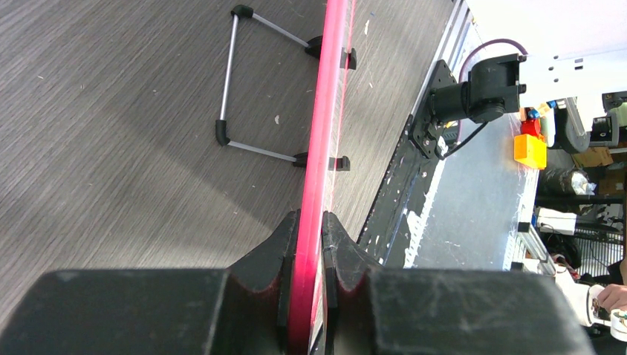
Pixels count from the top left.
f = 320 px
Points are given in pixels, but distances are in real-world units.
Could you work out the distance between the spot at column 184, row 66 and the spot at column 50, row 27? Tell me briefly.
Roughly 101 mm.
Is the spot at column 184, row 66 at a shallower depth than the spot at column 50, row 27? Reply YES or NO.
NO
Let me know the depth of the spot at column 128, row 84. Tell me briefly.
275 mm or so.
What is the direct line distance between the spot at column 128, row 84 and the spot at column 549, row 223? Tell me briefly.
I get 4159 mm.
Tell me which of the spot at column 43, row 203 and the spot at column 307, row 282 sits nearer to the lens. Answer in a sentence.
It looks like the spot at column 307, row 282 is nearer.
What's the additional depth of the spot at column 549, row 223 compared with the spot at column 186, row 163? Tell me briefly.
The spot at column 549, row 223 sits 3097 mm further back.
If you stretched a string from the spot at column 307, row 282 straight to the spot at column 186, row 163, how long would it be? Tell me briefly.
They're about 252 mm apart.
